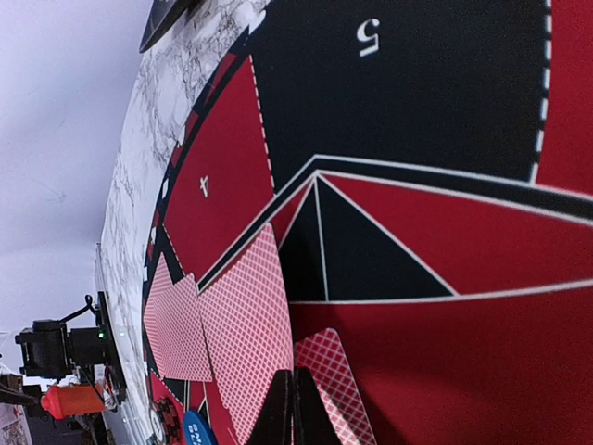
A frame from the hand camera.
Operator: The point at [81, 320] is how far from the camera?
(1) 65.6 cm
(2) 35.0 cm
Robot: 1
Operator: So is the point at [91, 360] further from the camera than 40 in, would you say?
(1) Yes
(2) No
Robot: 2
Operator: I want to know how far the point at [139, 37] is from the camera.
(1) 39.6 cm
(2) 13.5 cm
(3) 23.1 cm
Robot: 1
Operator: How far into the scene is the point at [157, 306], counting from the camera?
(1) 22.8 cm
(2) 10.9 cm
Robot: 1
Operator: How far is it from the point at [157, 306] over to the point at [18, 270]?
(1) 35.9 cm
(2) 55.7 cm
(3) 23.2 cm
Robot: 2
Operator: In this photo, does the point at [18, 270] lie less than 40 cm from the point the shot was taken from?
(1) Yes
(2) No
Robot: 2
